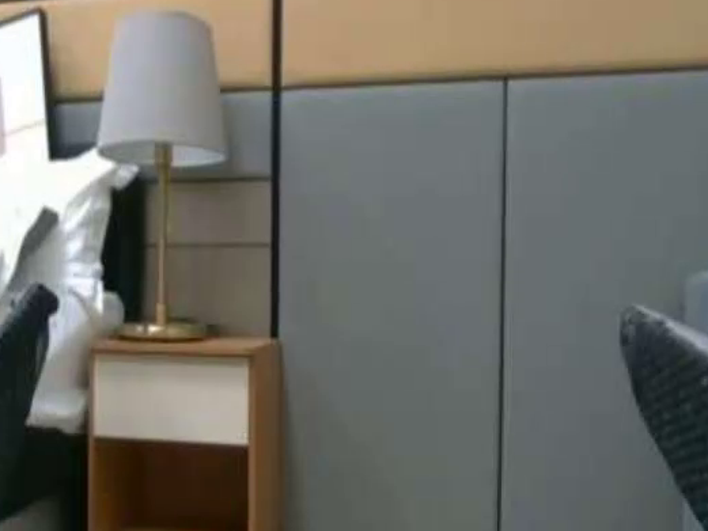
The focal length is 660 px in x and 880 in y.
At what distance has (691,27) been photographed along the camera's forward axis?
5.298 feet

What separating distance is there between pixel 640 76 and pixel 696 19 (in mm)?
146

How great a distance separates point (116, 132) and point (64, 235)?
0.238 meters

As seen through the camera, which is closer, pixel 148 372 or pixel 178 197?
pixel 148 372

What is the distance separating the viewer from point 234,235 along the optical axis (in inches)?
67.83

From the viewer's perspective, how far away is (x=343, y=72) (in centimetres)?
170.9

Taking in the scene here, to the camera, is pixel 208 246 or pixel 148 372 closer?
pixel 148 372

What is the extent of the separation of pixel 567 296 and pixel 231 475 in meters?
0.891

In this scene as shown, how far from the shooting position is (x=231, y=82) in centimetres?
174.1

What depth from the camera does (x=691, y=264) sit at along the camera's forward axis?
1.605 m

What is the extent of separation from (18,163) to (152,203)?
0.365m

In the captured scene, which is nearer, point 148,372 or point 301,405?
point 148,372

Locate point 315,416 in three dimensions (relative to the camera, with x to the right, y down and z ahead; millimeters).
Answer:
(-102, 294, 1708)

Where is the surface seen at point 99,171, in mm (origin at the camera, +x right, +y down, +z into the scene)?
(-646, -178, 1648)

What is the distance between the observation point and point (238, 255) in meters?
1.722

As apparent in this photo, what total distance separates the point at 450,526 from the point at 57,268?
106.5 centimetres

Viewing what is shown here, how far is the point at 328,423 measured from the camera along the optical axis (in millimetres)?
1704

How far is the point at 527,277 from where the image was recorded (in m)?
1.654

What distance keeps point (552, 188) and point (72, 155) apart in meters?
1.251

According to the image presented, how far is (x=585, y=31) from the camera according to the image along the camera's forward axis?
64.58 inches

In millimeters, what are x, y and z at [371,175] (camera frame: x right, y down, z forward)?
(38, -165, 1697)
